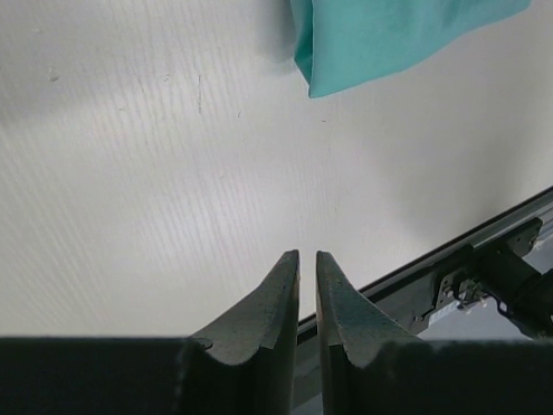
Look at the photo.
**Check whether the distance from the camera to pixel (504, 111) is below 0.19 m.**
no

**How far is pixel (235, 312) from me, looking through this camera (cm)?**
9.1 cm

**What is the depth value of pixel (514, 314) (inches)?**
20.6 in

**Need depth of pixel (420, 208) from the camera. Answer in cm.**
44.9 cm

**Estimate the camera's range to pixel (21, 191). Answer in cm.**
24.9 cm

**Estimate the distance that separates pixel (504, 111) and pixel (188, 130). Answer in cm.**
32.8 cm

